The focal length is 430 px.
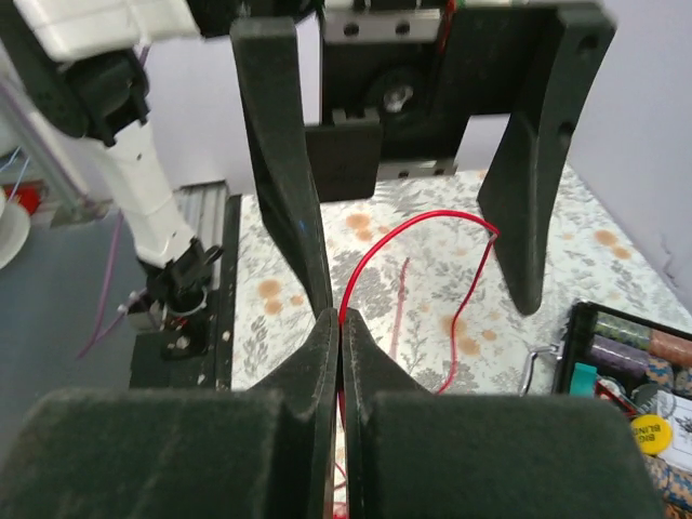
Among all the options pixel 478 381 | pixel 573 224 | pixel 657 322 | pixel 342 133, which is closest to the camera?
pixel 342 133

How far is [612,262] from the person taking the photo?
28.55 inches

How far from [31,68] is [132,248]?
473 millimetres

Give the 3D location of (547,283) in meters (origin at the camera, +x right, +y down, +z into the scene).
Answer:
(0.333, 0.032, 0.699)

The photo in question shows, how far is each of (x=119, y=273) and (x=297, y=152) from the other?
70.6 cm

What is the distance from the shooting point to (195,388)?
23.72 inches

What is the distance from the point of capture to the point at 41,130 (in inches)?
29.46

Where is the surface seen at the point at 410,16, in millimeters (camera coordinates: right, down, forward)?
(24, -94, 160)

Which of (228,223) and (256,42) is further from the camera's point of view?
(228,223)

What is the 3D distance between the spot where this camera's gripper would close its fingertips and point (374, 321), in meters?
0.520

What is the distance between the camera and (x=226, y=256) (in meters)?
0.771

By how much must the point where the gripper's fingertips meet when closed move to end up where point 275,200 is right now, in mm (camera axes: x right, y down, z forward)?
(-30, -47, 39)

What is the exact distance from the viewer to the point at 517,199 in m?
0.193

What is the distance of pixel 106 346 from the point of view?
2.137ft

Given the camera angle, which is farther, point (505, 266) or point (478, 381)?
point (478, 381)

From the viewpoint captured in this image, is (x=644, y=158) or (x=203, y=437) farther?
(x=644, y=158)

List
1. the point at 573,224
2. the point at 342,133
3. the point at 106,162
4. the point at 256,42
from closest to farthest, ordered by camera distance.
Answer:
the point at 256,42 → the point at 342,133 → the point at 106,162 → the point at 573,224

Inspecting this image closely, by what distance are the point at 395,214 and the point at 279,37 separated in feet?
2.287

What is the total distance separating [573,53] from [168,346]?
0.630m

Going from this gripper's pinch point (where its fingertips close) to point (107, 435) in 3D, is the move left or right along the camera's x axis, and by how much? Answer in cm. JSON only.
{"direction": "left", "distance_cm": 1.7}

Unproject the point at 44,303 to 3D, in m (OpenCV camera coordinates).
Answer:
(-0.511, 0.066, 0.713)

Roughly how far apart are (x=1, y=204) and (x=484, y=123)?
3.084 feet

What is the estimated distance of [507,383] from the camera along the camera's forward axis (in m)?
0.586

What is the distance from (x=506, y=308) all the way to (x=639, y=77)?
459mm

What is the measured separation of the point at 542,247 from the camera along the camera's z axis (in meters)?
0.186

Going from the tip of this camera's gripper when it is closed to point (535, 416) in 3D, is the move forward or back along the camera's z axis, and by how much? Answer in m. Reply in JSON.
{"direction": "back", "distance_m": 0.117}

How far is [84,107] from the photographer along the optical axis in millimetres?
389
